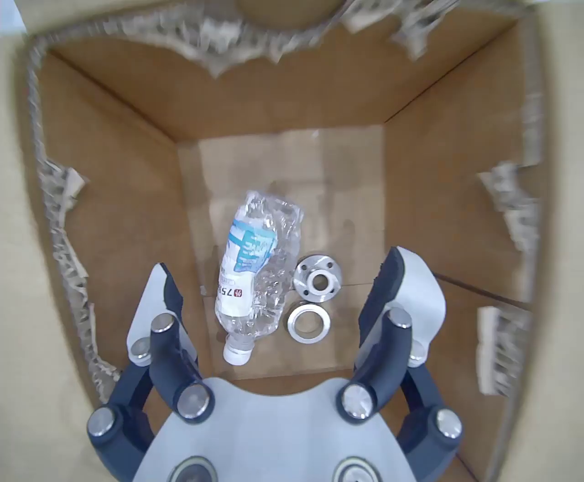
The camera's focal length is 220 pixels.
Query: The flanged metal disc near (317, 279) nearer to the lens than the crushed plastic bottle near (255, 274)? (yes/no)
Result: no
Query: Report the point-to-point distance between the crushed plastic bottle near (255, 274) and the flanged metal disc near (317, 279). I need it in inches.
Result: 3.4in
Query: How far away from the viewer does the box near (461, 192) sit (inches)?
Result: 5.7in
